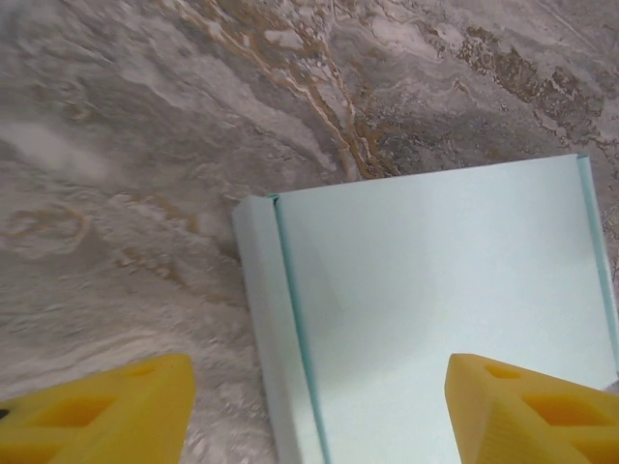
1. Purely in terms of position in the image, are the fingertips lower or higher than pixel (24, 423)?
higher
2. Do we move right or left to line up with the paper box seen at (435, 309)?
right
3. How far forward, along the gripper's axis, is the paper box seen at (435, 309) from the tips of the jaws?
3.6 centimetres
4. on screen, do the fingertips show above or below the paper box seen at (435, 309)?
below
